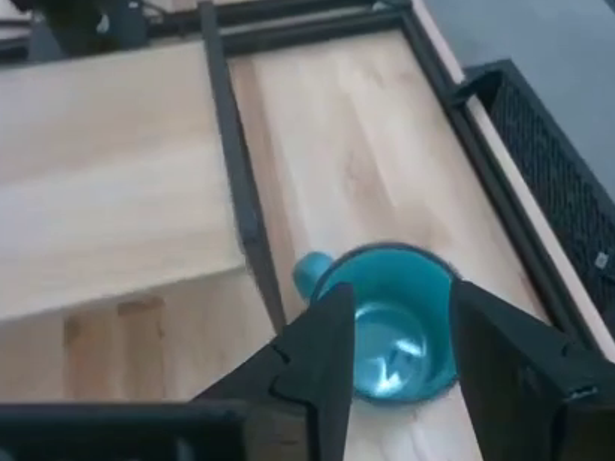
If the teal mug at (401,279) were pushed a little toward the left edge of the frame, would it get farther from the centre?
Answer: No.
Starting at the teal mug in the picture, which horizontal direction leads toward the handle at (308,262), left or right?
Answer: Left.
